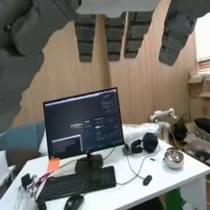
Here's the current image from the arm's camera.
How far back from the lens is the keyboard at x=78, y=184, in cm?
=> around 75.1 cm
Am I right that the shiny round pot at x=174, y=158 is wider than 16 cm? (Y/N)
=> N
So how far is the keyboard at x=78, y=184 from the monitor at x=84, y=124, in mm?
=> around 305 mm
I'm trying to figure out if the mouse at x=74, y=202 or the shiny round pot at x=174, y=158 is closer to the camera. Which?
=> the mouse
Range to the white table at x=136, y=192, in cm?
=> around 64.8 cm
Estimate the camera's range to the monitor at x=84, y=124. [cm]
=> around 93.2 cm
